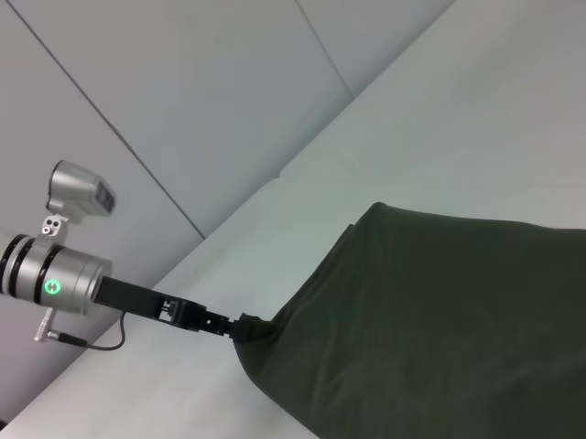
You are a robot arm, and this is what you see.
**What depth would a depth sensor at the camera report for pixel (432, 30)?**
42.2 inches

**Pixel (512, 411) vs pixel (256, 262): is the first one nearer the camera? Reply YES or NO.**
YES

**When you look at this photo, can you tell me which of the two, pixel (554, 353) or pixel (430, 172), is positioned farther away from the camera that took it?**
pixel (430, 172)

**Which object, pixel (81, 276) or pixel (369, 234), has more distance to the camera?**
pixel (369, 234)

**In three-dimensional space, how far apart are pixel (369, 234) and pixel (554, 353)?**
10.0 inches

**Let me check the distance from pixel (430, 172) to pixel (81, 276).**
15.6 inches

